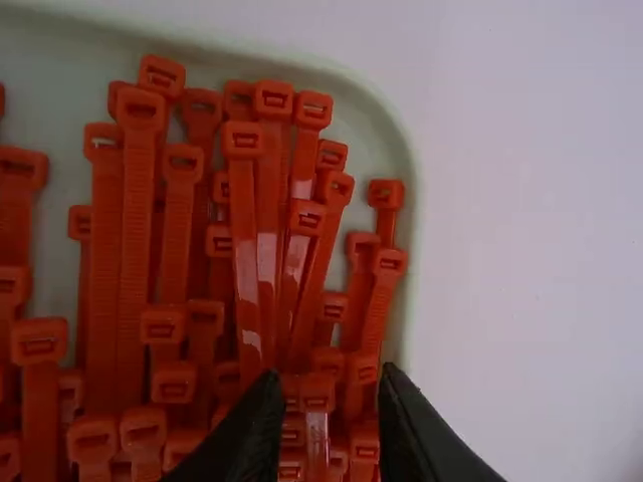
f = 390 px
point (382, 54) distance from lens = 11.7 centimeters
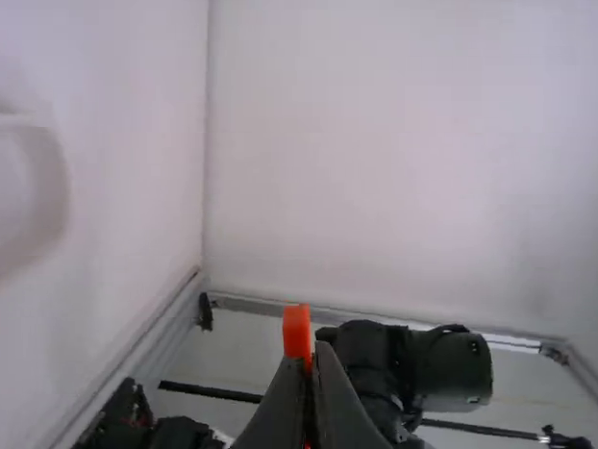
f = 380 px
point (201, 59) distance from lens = 84.4 centimeters
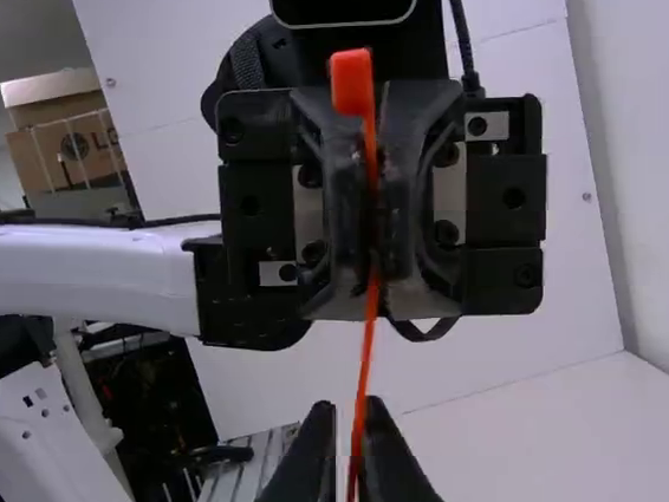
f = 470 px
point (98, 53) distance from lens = 75.0 centimeters
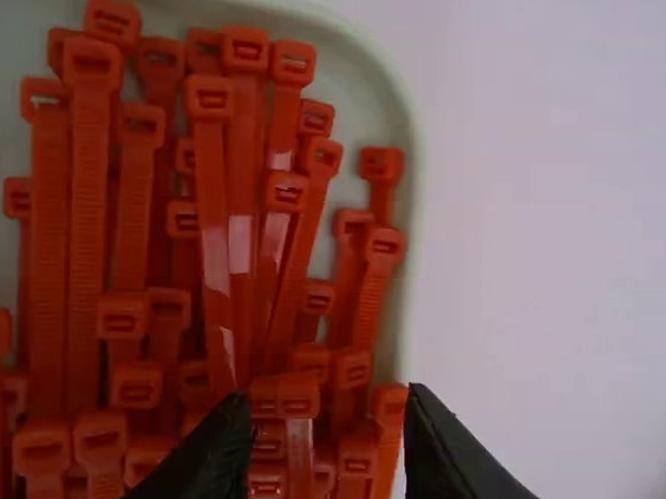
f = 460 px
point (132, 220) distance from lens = 9.0 centimeters
